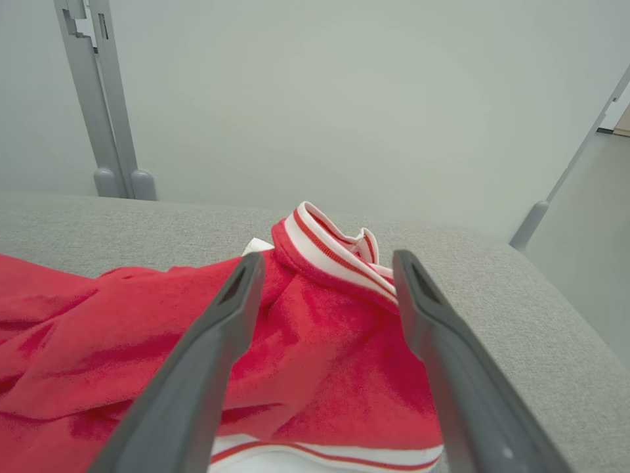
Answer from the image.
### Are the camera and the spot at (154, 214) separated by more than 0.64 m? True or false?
false

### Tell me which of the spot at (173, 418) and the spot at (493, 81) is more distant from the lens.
The spot at (493, 81) is deeper.

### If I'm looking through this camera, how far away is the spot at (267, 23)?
That's 0.504 m.

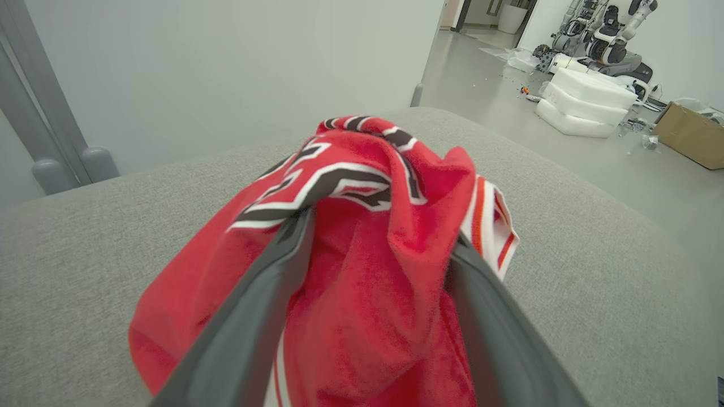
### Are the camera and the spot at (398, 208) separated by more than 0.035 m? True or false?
true

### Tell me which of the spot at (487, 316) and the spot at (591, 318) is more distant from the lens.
The spot at (591, 318) is deeper.

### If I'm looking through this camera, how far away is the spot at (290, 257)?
That's 0.075 m.

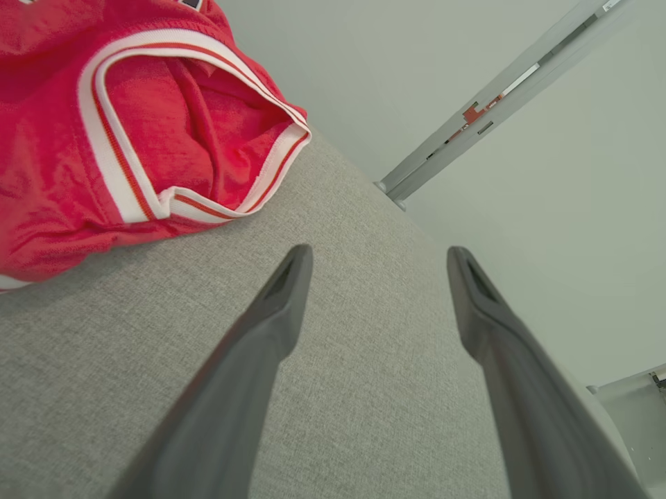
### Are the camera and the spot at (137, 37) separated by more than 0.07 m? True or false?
true

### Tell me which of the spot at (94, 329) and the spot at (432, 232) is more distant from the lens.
The spot at (432, 232) is deeper.

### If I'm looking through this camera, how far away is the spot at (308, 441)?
That's 0.191 m.

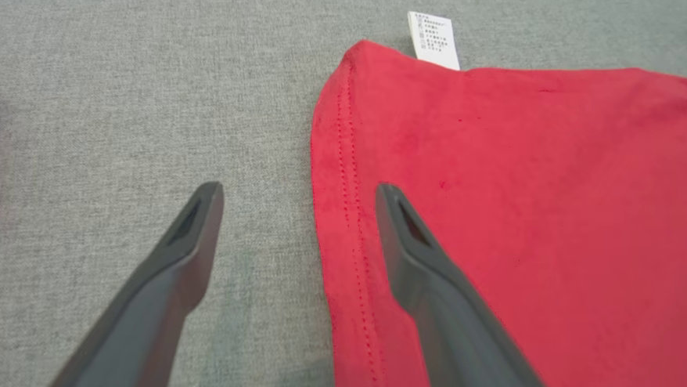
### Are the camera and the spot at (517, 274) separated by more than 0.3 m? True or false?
false

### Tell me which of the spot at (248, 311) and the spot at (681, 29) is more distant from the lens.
The spot at (681, 29) is deeper.

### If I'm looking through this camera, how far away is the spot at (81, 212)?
That's 0.136 m.

